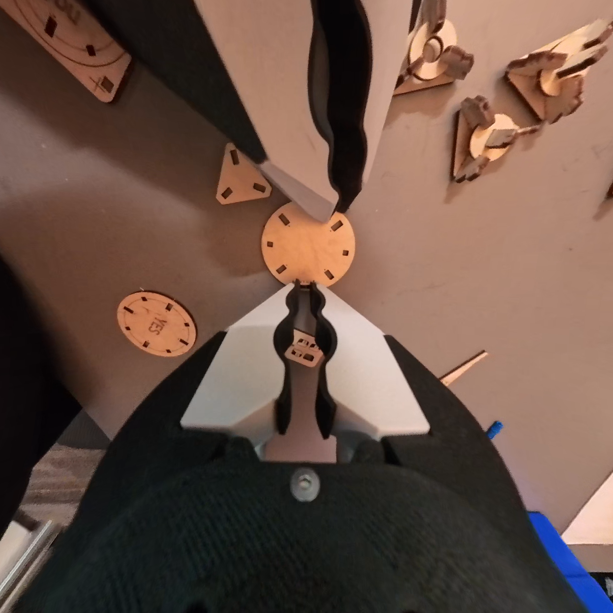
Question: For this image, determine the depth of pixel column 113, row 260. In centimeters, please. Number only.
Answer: 15.9

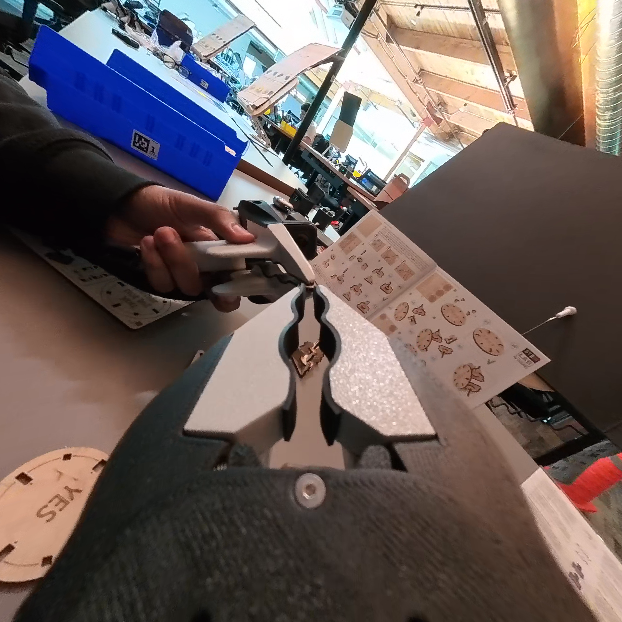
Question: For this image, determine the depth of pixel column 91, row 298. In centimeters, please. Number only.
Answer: 21.8

